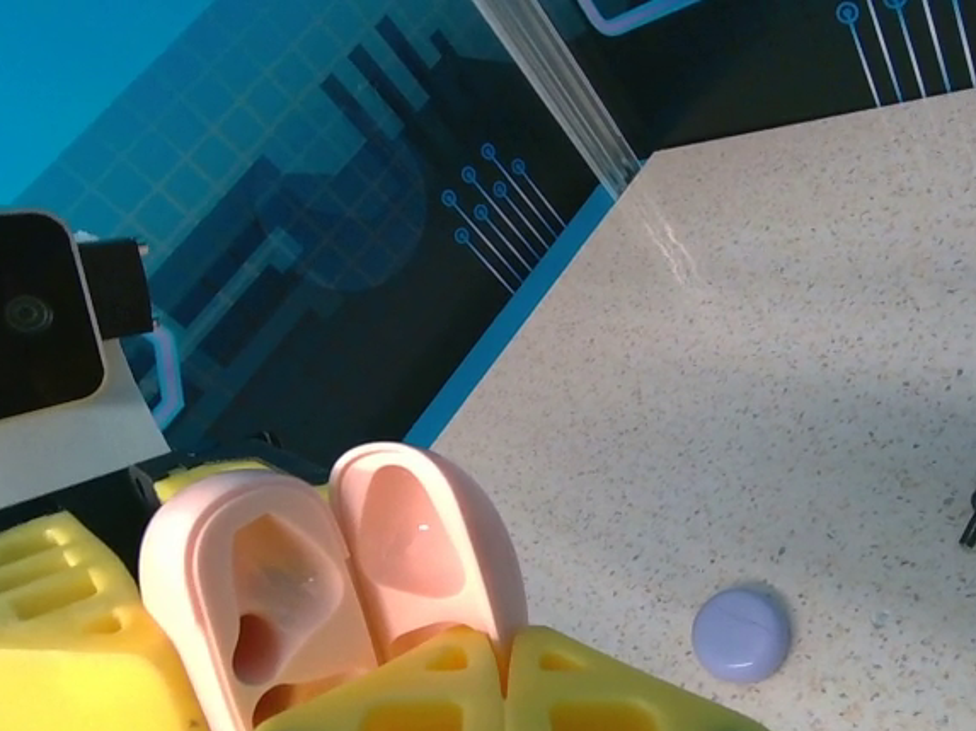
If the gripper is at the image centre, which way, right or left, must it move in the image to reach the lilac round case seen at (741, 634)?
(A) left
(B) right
B
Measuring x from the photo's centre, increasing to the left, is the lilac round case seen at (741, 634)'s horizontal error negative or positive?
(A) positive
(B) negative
B
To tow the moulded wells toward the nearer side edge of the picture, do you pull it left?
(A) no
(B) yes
B
